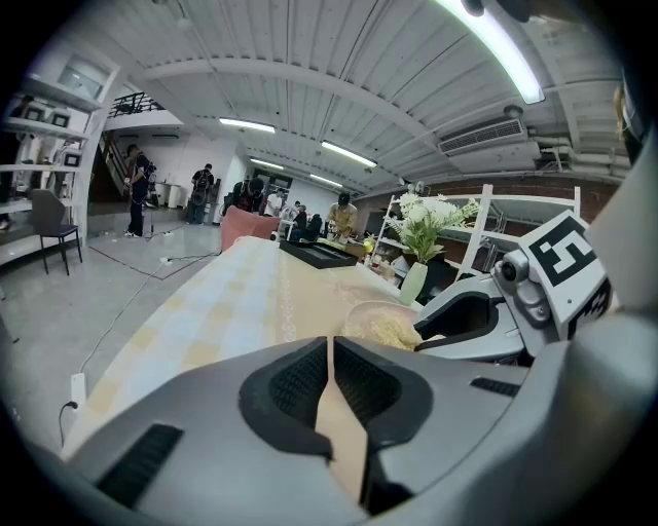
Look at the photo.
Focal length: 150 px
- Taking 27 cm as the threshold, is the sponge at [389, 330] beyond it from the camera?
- no
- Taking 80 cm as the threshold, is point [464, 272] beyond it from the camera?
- yes
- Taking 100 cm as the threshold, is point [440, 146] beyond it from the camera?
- yes
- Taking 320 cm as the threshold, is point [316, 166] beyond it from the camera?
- yes
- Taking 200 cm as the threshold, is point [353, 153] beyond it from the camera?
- yes
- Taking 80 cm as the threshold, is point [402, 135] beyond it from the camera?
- yes
